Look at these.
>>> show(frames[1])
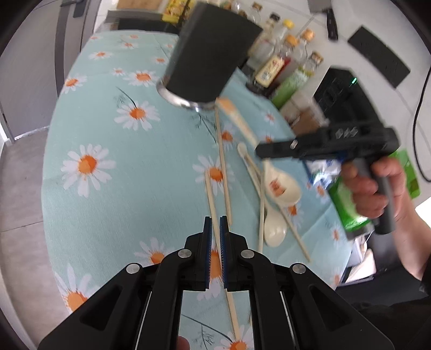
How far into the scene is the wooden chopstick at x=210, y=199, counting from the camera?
Roughly 0.184 meters.
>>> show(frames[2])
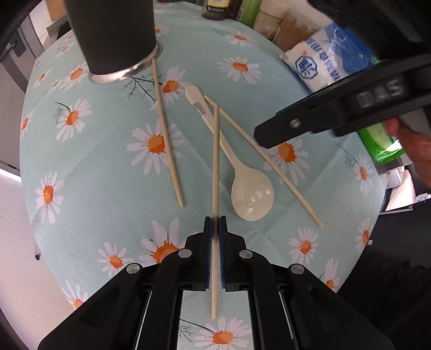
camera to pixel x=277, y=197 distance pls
It's 0.155 meters away.
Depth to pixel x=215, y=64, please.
Depth: 0.185 meters.
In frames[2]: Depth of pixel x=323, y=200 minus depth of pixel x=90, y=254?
0.049 meters, approximately.
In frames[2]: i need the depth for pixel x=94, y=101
0.149 meters or so.
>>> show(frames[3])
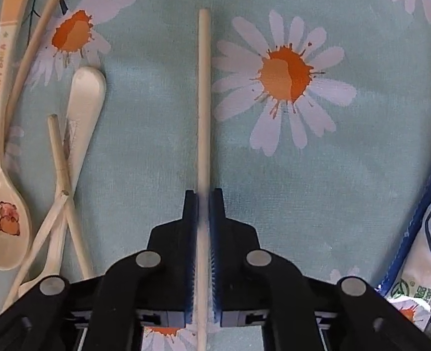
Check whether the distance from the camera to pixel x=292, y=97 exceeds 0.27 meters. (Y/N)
N
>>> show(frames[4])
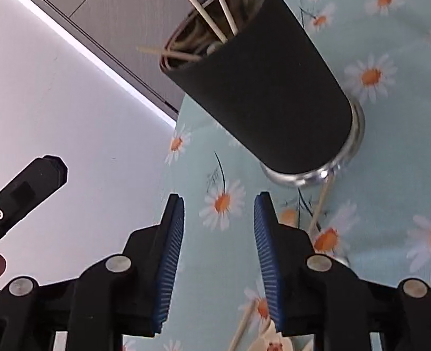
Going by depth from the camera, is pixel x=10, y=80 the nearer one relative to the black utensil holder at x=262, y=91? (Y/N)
N
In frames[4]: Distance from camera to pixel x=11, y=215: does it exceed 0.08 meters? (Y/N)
Y
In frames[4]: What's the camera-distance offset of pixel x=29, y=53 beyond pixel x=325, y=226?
Around 1.040 meters deeper.
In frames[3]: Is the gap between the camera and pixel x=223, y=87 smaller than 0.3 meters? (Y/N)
Y
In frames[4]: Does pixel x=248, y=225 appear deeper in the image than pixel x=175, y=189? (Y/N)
N
